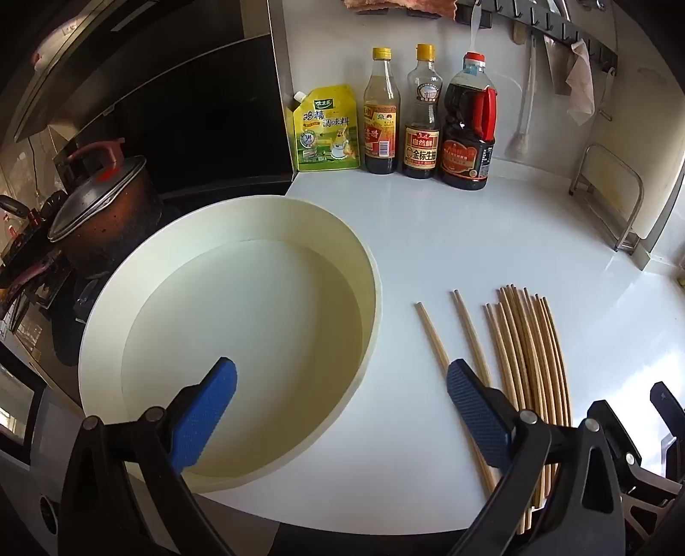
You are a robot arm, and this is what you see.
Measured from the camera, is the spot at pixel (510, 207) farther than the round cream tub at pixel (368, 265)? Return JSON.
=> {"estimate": true}
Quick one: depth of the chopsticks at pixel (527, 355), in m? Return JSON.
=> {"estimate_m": 0.208}
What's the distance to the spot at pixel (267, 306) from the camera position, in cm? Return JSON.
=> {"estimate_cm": 24.5}
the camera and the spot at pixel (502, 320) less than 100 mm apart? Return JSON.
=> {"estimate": false}
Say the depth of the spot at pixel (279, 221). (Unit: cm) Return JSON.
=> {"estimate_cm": 28.4}
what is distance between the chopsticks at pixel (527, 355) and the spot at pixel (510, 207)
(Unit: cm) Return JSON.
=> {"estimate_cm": 30.0}
